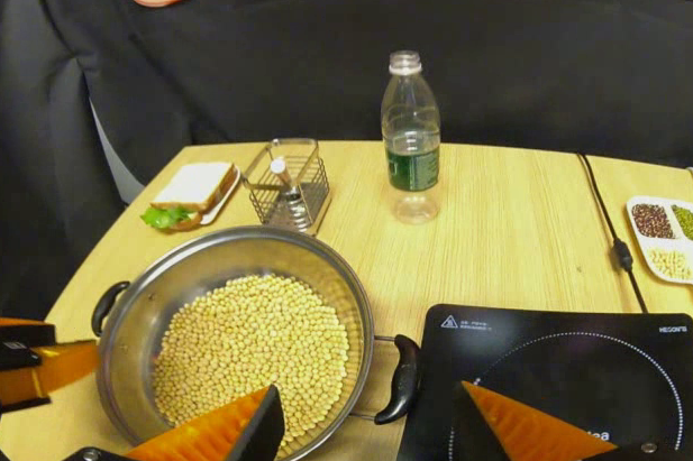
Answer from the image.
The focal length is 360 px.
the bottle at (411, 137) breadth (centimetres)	5.8
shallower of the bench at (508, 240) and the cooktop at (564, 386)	cooktop
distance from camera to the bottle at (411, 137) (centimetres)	35.2
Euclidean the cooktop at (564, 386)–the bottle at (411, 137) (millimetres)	304
